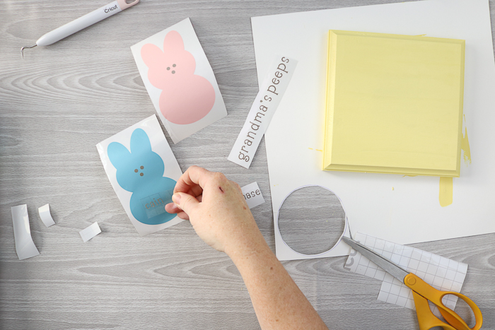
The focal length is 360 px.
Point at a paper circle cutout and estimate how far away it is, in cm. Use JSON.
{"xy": [306, 249], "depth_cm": 42.5}
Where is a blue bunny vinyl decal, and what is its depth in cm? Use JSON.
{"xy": [143, 178], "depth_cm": 41.6}
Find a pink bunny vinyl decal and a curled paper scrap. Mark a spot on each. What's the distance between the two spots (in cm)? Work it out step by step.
Pink bunny vinyl decal: at (177, 80), depth ≈ 41.4 cm
Curled paper scrap: at (22, 233), depth ≈ 41.4 cm
Offset across the image ≈ 25.0 cm
Depth offset = 41.4 - 41.4 = 0.0 cm
Straight-line distance = √(offset across the image² + depth offset²) = √(25.0² + 0.0²) = 25.0 cm
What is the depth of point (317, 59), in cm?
42.4
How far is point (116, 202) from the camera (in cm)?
41.9
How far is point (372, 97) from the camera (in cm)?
41.2
